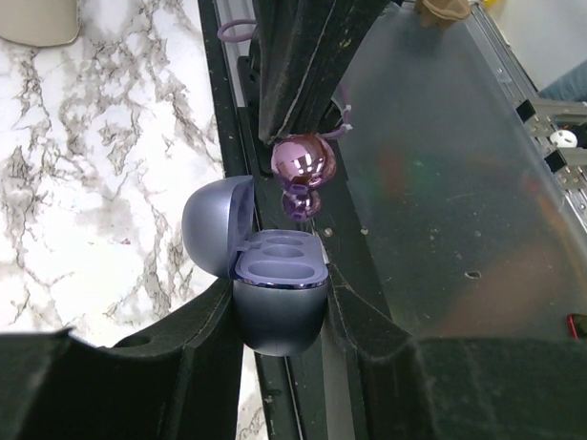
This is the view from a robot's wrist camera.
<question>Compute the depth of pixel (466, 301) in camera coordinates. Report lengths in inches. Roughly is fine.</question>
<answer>18 in</answer>
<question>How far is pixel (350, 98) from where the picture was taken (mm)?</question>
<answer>560 mm</answer>
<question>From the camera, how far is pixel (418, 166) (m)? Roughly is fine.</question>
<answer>0.53 m</answer>
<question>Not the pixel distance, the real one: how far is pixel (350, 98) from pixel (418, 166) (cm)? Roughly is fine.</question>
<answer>14 cm</answer>
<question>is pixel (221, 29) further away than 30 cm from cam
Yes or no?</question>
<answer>yes</answer>
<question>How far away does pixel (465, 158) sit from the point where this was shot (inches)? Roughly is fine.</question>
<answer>22 in</answer>
